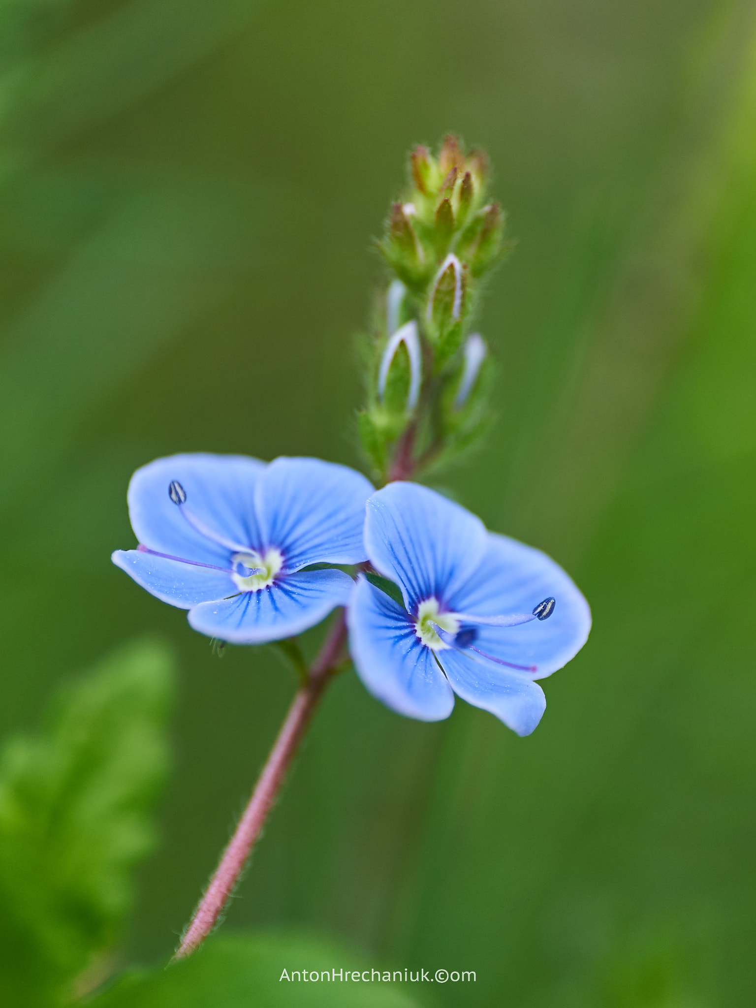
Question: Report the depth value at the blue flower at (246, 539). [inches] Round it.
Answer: roughly 3 inches

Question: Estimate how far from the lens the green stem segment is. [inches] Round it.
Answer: roughly 2 inches

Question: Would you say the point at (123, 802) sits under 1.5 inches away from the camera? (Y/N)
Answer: N

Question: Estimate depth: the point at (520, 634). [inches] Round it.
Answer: roughly 3 inches

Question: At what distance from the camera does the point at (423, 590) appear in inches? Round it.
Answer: roughly 3 inches

